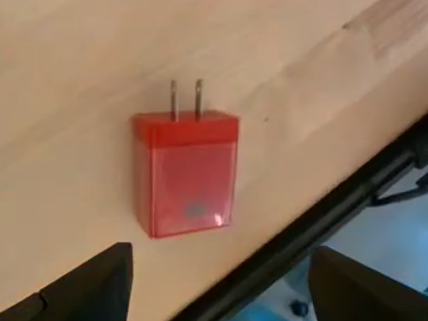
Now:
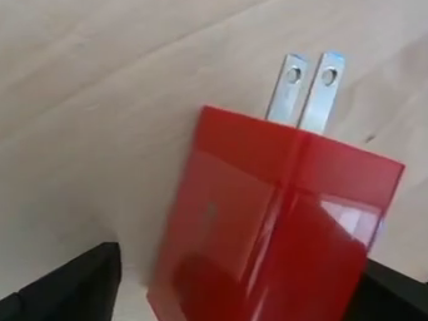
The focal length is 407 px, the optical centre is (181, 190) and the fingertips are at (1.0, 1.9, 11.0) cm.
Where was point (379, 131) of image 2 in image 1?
[272, 114]
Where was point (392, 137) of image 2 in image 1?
[280, 116]
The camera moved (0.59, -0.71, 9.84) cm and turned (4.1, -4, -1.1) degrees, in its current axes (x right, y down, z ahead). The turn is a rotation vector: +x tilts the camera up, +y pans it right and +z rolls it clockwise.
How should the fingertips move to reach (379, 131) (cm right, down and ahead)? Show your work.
Same point in image 1: (272, 114)
Lens distortion: small
Corrected for the turn = (272, 114) rotated by (-4.1, 4, 1.1) degrees = (302, 145)
Disparity in x = 302 - 379 = -77 px
Pixels from centre = 302 - 181 = 121 px
Depth = (focal length · move right - pixels from centre · move ahead) / disparity = (407 · 0.59 - 121 · 9.84) / (-77) = (240.13 - 1190.64) / (-77) = -950.51 / (-77) = 12.3 cm
Right of the camera = (x - centre x) · depth / focal length = (379 - 181) · 12.3 / 407 = 6.0 cm
Down from the camera = (y - centre y) · depth / focal length = (131 - 190) · 12.3 / 407 = -1.8 cm
From the fingertips = (right, down, depth) - fingertips = (6.0, -1.8, 12.3) - (1.0, 1.9, 11.0) = (5.0, -3.7, 1.3) cm
Is that point where the fingertips would close? no
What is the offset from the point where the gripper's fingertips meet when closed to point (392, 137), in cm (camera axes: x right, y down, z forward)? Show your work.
Same point in image 1: (280, 116)
Lens distortion: small
Corrected for the turn = (280, 116) rotated by (-4.1, 4, 1.1) degrees = (311, 147)
Disparity in x = 311 - 392 = -81 px
Pixels from centre = 311 - 181 = 130 px
Depth = (focal length · move right - pixels from centre · move ahead) / disparity = (407 · 0.59 - 130 · 9.84) / (-81) = (240.13 - 1279.2) / (-81) = -1039.07 / (-81) = 12.8 cm
Right of the camera = (x - centre x) · depth / focal length = (392 - 181) · 12.8 / 407 = 6.6 cm
Down from the camera = (y - centre y) · depth / focal length = (137 - 190) · 12.8 / 407 = -1.7 cm
From the fingertips = (right, down, depth) - fingertips = (6.6, -1.7, 12.8) - (1.0, 1.9, 11.0) = (5.6, -3.6, 1.8) cm
Is that point where the fingertips would close? no
